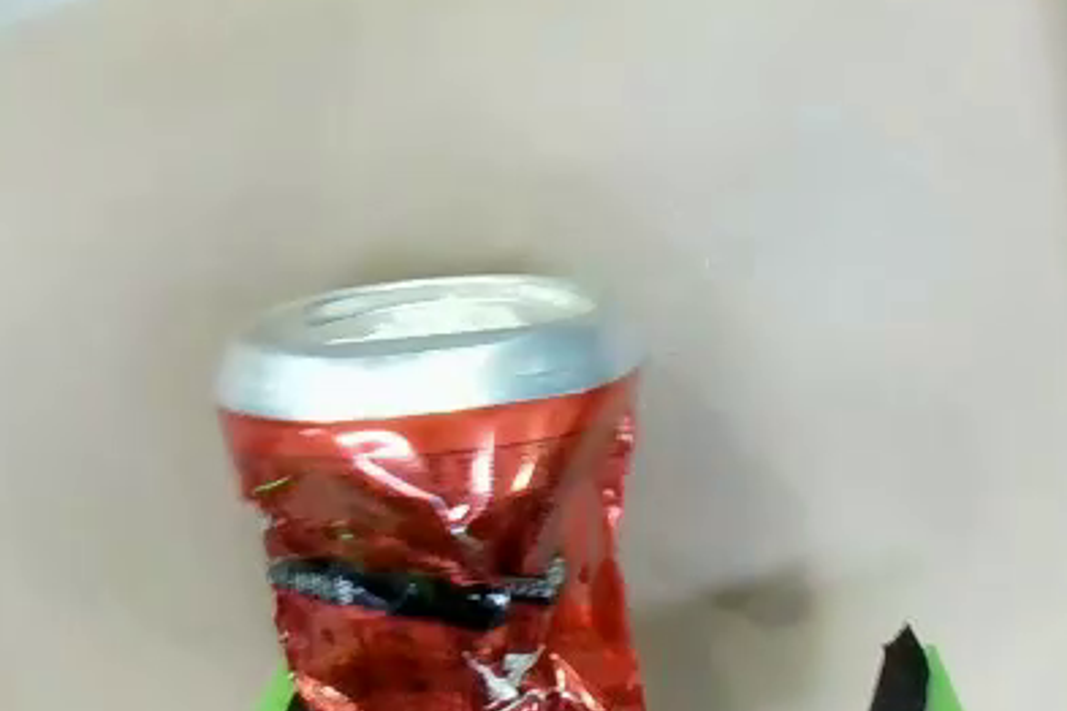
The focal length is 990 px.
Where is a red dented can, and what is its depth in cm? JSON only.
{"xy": [433, 430], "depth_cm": 10.3}
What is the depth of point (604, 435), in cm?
11.4
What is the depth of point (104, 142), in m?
0.13
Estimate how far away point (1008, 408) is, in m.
0.15
